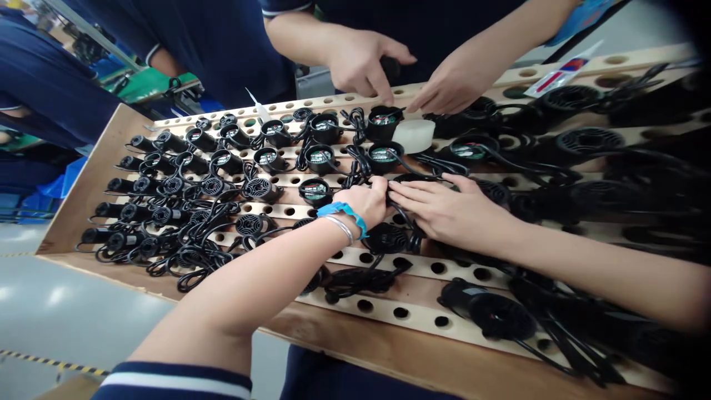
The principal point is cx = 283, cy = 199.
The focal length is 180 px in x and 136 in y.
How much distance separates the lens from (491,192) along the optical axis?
0.804 feet

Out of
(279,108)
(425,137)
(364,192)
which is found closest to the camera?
(364,192)

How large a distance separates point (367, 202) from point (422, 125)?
0.22 m

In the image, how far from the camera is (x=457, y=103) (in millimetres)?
266

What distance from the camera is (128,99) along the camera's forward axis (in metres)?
1.02

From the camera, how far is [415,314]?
10.82 inches

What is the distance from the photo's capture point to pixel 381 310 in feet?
0.93

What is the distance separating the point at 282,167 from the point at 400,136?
0.794 feet

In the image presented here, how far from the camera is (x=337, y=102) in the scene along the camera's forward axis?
448 mm

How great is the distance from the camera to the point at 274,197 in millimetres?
391

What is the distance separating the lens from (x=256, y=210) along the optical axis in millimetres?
413

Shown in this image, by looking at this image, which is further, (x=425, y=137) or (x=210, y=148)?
(x=210, y=148)

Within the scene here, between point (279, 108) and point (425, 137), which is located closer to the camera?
point (425, 137)

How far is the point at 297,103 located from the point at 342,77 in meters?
0.20

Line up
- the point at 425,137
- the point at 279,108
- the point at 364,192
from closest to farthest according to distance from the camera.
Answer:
the point at 364,192 → the point at 425,137 → the point at 279,108

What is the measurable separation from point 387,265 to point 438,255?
8.2 cm

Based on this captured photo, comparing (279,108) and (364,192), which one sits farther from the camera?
(279,108)

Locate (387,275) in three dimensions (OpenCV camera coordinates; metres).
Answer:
(0.176, 0.171, 0.298)

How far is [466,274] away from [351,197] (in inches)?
9.47

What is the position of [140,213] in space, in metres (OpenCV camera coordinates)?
(-0.407, 0.052, 0.493)

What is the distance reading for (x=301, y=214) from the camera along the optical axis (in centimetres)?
38.3

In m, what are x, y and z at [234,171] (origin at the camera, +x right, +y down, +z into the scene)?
(-0.131, -0.098, 0.458)

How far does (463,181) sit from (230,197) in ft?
1.37
